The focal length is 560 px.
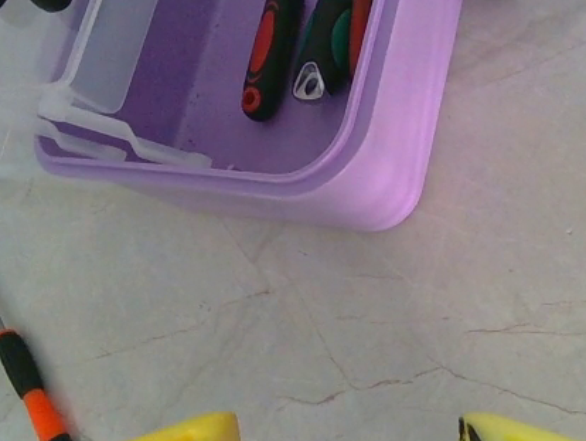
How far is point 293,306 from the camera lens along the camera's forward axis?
0.23 m

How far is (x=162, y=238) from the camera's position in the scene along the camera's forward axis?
0.28 metres

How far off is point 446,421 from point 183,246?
5.87 inches

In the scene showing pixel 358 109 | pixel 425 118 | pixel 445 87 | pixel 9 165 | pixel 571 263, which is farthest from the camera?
pixel 9 165

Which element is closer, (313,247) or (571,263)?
(571,263)

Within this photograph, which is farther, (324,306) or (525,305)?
(324,306)

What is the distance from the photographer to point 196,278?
0.871 feet

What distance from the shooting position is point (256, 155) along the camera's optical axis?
264mm

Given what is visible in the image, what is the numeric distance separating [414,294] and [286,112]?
0.11 metres

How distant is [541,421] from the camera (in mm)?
171

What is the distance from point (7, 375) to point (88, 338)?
51mm

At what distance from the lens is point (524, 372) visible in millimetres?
178

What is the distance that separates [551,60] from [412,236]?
85mm

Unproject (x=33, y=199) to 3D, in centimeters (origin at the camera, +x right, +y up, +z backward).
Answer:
(-15.7, 1.3, -35.1)

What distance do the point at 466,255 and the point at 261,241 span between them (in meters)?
0.09

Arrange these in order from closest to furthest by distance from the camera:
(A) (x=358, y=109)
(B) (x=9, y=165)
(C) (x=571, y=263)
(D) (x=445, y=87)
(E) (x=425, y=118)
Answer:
1. (A) (x=358, y=109)
2. (C) (x=571, y=263)
3. (E) (x=425, y=118)
4. (D) (x=445, y=87)
5. (B) (x=9, y=165)

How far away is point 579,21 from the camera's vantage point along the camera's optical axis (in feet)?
0.66

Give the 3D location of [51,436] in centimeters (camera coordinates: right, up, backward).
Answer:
(-11.4, -10.2, -27.0)

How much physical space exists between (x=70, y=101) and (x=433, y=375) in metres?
0.16

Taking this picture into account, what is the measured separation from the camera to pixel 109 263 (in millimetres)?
299

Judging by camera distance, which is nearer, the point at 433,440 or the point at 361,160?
the point at 361,160

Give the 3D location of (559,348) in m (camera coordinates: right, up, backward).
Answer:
(0.088, -0.042, -0.175)

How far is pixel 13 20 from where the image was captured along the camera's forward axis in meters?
0.28
